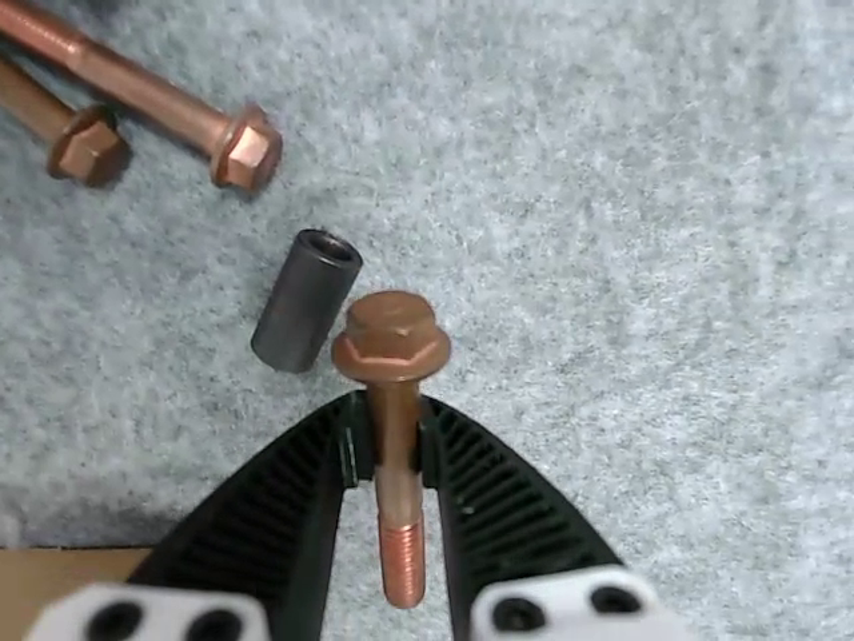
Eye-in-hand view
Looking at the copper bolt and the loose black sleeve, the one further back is the loose black sleeve.
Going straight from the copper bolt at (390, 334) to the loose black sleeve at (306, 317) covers 2 inches.
